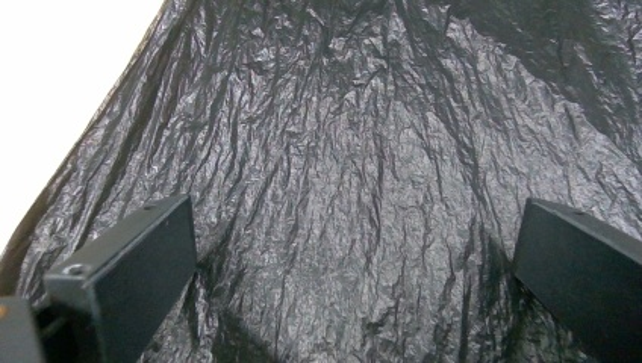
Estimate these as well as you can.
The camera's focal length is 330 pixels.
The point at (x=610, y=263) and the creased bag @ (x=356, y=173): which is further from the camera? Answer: The creased bag @ (x=356, y=173)
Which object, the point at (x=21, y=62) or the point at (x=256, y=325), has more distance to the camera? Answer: The point at (x=21, y=62)
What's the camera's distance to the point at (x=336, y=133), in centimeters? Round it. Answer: 11 centimeters
